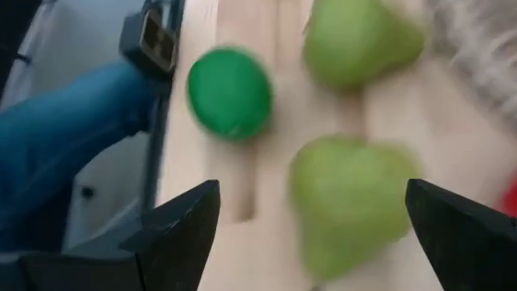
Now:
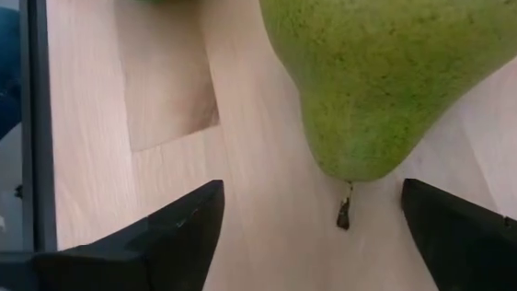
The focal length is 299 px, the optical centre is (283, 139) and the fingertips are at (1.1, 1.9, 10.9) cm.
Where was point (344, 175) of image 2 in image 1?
[319, 273]
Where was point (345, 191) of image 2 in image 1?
[318, 281]
